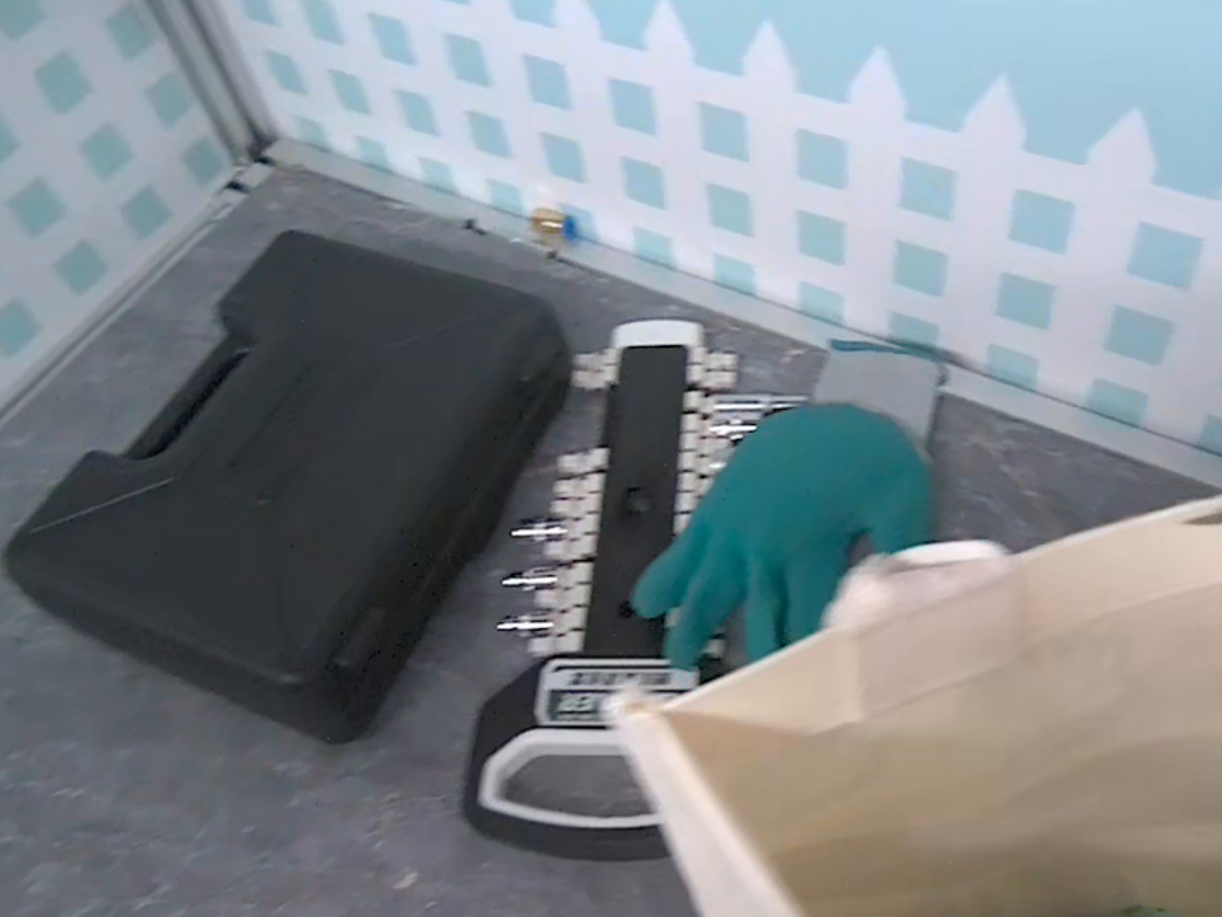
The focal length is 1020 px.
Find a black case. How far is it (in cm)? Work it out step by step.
Pixel: (262, 543)
Edge pixels: (166, 669), (422, 266)
Size in pixels = √((422 − 166)² + (669 − 266)²) = 477 px
Real size ≈ 23.0 cm
Distance from the camera = focal length × real size / size in pixels = 1020 × 23.0 / 477 = 49.2 cm
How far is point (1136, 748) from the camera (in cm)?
26.8
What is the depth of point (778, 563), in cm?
49.1
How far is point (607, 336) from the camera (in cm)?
60.9
